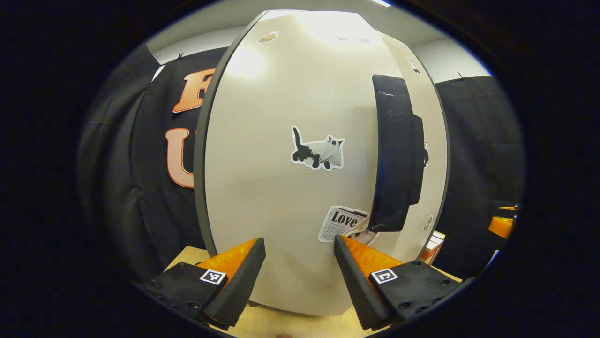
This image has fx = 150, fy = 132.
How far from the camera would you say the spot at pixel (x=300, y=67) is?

Roughly 15.8 cm.

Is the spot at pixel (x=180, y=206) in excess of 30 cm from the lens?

Yes.

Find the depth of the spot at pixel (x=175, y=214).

Roughly 55.8 cm.

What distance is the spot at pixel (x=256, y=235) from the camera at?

Roughly 17.9 cm.

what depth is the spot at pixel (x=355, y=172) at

Roughly 16.4 cm.

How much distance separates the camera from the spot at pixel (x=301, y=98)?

Roughly 16.1 cm.

